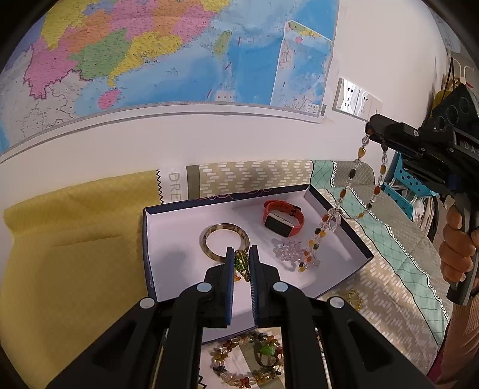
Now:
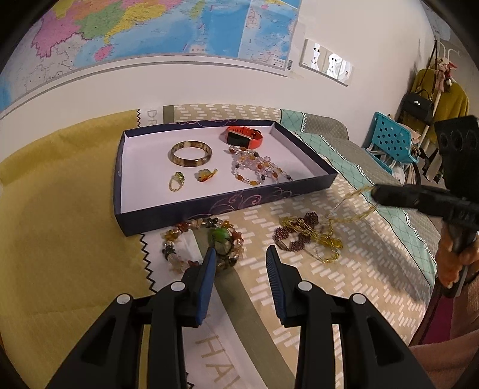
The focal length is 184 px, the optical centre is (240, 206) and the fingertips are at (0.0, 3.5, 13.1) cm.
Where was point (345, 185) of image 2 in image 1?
[377, 259]
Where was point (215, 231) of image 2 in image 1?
[262, 348]
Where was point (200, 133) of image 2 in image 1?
[233, 211]
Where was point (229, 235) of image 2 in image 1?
[274, 351]
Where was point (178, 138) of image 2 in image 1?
[209, 216]
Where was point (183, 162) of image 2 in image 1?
[220, 259]
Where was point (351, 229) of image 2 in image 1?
[378, 314]
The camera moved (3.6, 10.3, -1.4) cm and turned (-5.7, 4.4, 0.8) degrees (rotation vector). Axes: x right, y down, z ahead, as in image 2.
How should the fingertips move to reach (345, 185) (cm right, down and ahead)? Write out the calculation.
In image 1: (377, 259)
Lens distortion: too large to triangulate
Depth by eye: about 29.4 cm
Right of the camera: about 19.2 cm
Down from the camera: about -3.8 cm
From the fingertips = (right, down, depth) - fingertips = (19.2, -3.8, 29.4) - (0.0, 3.5, 13.1) = (19.2, -7.3, 16.3) cm
Would the fingertips close on that exact spot? no
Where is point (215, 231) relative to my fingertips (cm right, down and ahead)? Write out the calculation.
In image 1: (262, 348)
Lens distortion: too large to triangulate
Depth by eye: about 17.0 cm
Right of the camera = (x - centre x) * depth / focal length = (215 - 240) * 17.0 / 184 = -2.3 cm
Down from the camera = (y - centre y) * depth / focal length = (231 - 206) * 17.0 / 184 = 2.3 cm
From the fingertips = (right, down, depth) - fingertips = (-2.3, 2.3, 17.0) - (0.0, 3.5, 13.1) = (-2.3, -1.2, 3.9) cm
Would the fingertips close on that exact spot? no
